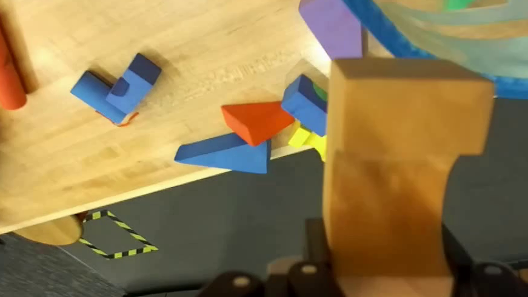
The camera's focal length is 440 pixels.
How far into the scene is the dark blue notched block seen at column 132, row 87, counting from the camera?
Relative to the camera, the dark blue notched block seen at column 132, row 87 sits at a depth of 586 mm.

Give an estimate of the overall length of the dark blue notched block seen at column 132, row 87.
Physically, the dark blue notched block seen at column 132, row 87 is about 79 mm in length.

